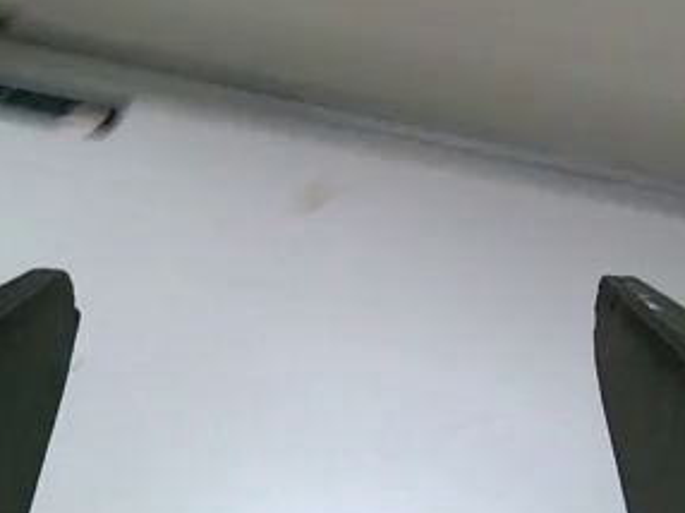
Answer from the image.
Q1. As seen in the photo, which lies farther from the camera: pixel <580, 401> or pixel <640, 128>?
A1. pixel <640, 128>

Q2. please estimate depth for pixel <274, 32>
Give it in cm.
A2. 67.4

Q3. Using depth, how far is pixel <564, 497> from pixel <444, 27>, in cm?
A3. 31.6

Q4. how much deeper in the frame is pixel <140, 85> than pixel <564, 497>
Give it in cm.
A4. 15.2

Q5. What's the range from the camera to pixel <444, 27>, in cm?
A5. 64.1

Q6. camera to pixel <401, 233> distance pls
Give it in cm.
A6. 63.5

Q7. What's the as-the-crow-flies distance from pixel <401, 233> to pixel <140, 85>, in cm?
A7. 22.7

